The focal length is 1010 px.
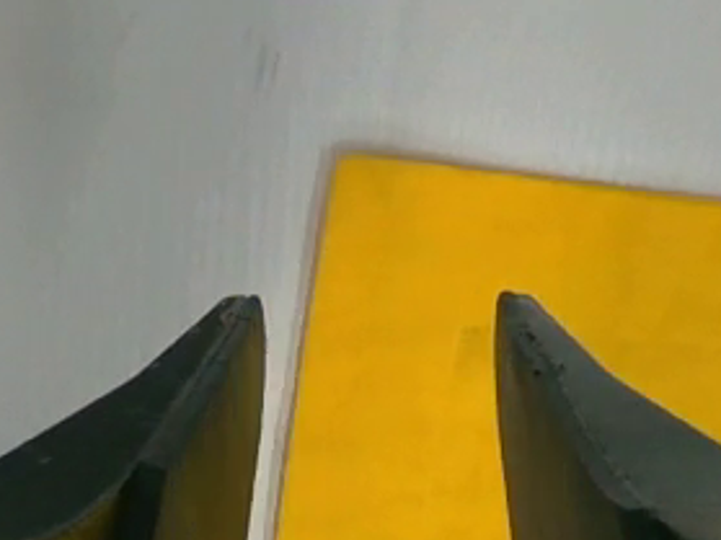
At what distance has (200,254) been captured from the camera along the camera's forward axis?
26.7 centimetres

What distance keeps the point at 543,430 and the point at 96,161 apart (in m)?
0.18

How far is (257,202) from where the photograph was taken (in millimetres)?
266

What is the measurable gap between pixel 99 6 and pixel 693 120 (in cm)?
16.4

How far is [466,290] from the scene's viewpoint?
281mm

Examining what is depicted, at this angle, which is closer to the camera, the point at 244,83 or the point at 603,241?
the point at 244,83

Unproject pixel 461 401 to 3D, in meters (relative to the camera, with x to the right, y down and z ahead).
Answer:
(0.028, 0.037, 0.288)

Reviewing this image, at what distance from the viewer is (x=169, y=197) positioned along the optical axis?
26.2 centimetres

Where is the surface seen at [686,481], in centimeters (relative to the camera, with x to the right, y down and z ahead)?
(2.6, 1.7, 8.2)

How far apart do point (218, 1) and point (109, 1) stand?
0.088ft

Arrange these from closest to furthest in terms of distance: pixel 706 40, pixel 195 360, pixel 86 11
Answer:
pixel 195 360
pixel 86 11
pixel 706 40

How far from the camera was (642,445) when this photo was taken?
0.298 ft

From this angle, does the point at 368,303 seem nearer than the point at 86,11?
No

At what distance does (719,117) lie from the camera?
282 millimetres

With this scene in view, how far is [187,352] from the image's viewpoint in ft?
0.40

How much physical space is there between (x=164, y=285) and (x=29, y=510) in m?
0.19

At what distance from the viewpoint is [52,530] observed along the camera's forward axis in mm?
68

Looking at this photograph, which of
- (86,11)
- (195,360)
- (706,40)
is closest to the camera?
(195,360)

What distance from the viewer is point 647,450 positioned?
0.09 meters

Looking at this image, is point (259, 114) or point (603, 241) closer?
point (259, 114)

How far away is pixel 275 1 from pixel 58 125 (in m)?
0.06

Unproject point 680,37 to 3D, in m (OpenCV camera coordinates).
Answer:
(0.089, -0.065, 0.275)

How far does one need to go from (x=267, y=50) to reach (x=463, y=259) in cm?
7.8
